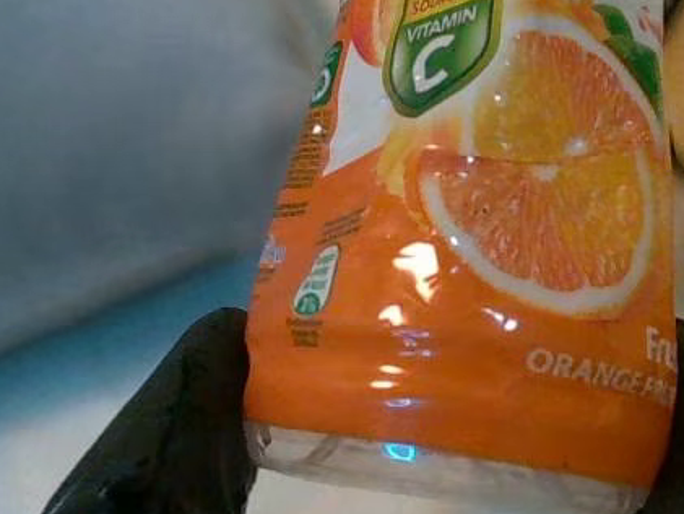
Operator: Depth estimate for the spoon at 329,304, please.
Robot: No spoon visible
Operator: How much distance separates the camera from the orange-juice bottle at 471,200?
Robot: Around 7.1cm
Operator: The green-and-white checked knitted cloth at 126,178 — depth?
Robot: Not in view
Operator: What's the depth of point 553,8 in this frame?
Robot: Around 7.9cm
